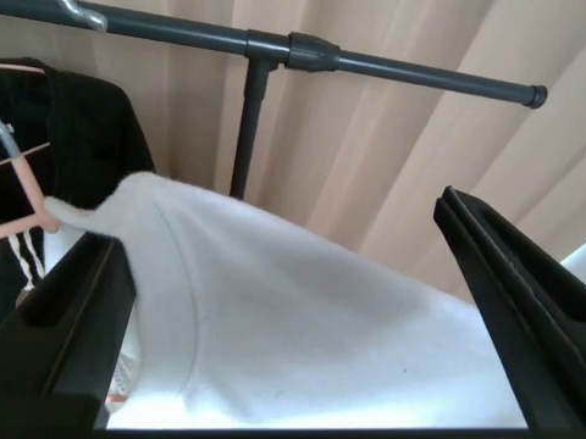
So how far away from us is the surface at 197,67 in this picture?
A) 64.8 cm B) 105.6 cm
A)
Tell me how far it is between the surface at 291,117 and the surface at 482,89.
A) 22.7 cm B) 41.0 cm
B)
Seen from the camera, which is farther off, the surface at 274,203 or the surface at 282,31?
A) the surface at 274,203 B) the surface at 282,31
A)
